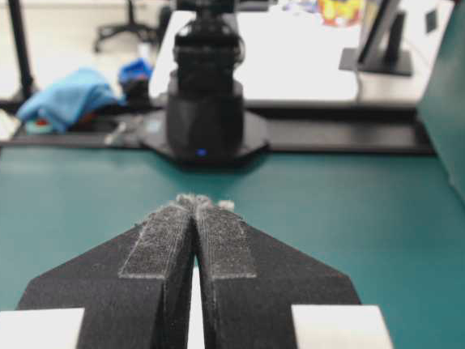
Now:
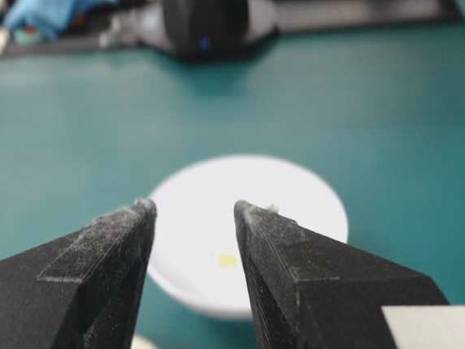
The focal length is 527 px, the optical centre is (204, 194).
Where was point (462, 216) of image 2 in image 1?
[426, 338]
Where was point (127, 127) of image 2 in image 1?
[124, 223]
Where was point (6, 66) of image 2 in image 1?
[15, 153]
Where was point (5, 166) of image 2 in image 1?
[5, 249]
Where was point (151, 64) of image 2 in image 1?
[151, 166]
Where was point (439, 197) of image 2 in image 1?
[406, 317]
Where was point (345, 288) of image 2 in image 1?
on the gripper
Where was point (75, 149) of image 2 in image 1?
[73, 239]
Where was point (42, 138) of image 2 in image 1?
[43, 225]
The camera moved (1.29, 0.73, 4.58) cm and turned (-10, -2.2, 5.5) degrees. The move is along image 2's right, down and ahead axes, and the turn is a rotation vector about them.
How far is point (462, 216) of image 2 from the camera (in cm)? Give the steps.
In image 1: (426, 338)
Lens distortion: small
Corrected for the turn = (426, 338) rotated by (10, 2.2, -5.5) degrees = (452, 222)
Disparity in x = 452 - 462 = -10 px
Pixels from centre = 452 - 204 = 248 px
Depth = (focal length * move right - pixels from centre * move ahead) / disparity = (527 * 1.29 - 248 * 4.58) / (-10) = (679.83 - 1135.84) / (-10) = -456.01 / (-10) = 45.6 cm
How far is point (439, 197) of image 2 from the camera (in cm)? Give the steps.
In image 1: (406, 317)
Lens distortion: small
Corrected for the turn = (406, 317) rotated by (10, 2.2, -5.5) degrees = (431, 204)
Disparity in x = 431 - 439 = -8 px, too small to triangulate
Depth: about 48.3 cm
